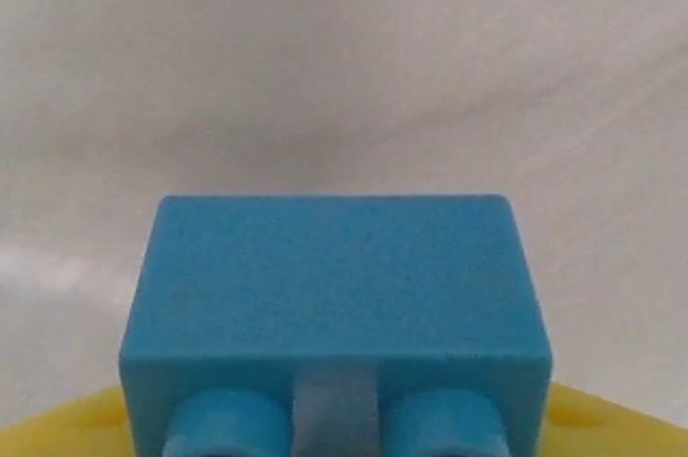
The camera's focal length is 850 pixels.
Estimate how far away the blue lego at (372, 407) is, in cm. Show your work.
Physical span ≈ 3.1 cm
Edges: (128, 407), (542, 407)
Span in pixels = 542 − 128 = 414 px
Depth = focal length × physical span ÷ span in pixels = 850 × 3.1 ÷ 414 = 6.4 cm
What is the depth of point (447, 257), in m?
0.069
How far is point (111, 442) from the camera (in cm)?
7.4
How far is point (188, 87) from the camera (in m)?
0.125
